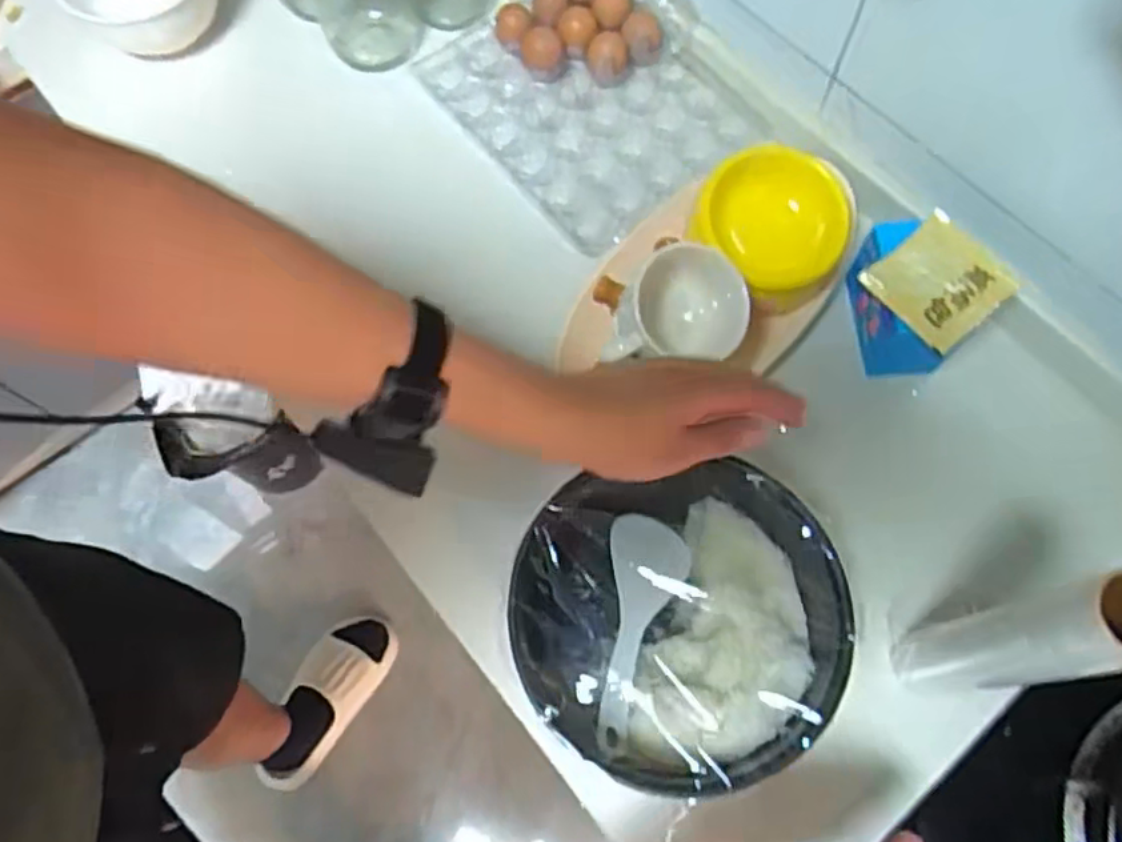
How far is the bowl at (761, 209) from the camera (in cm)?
65.9
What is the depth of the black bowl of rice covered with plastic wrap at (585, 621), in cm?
55.2
